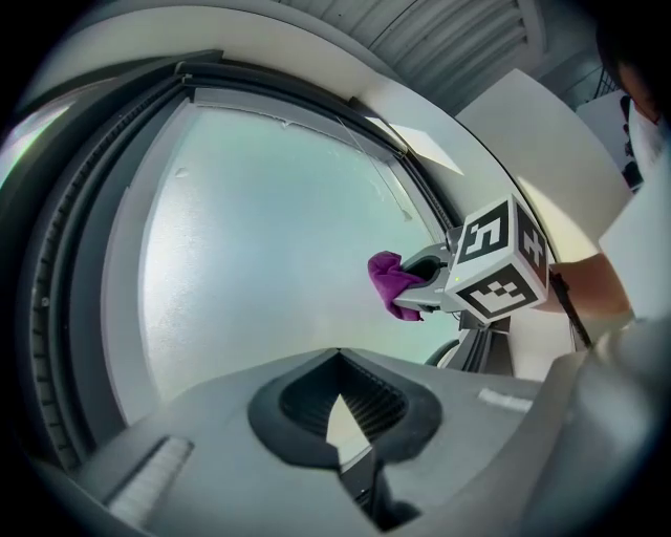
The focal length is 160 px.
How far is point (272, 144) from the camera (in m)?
0.281
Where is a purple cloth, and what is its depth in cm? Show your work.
Pixel: (390, 280)
Edges: (384, 302), (410, 275)
Apparent span = sqrt((410 - 384)^2 + (302 - 275)^2) = 37 px
Actual span ≈ 5.3 cm
Depth = focal length * actual span / apparent span = 160 * 5.3 / 37 = 22.9 cm
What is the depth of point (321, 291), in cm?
21.9
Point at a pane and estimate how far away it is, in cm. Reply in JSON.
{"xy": [268, 222], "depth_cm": 21.2}
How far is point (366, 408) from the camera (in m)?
0.075
